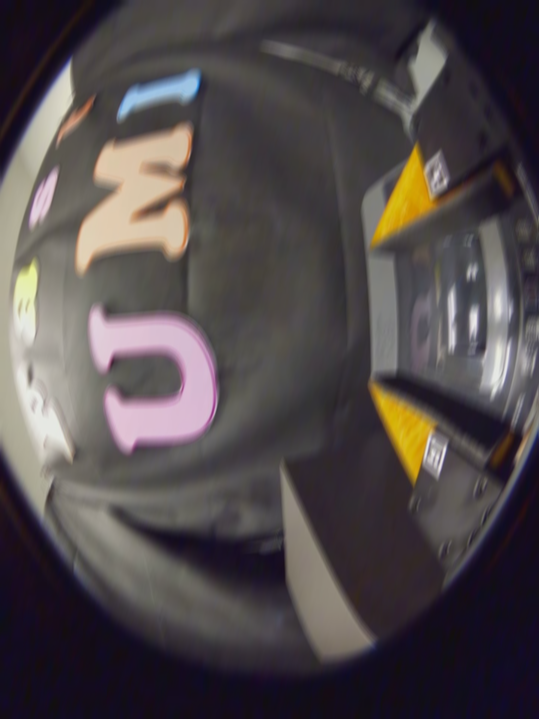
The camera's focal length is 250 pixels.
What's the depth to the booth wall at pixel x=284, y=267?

~44 centimetres

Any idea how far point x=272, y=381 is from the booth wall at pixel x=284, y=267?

~23 centimetres

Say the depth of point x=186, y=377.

~44 centimetres

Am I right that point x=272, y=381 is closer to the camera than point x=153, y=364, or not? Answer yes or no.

No

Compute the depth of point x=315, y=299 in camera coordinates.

~48 centimetres

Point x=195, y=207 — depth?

~37 centimetres

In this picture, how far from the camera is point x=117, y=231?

~31 centimetres

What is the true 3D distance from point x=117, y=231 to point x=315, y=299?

~47 centimetres

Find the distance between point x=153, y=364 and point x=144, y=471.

~28 centimetres

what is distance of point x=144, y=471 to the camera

~46 centimetres

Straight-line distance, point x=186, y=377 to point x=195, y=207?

~32 centimetres

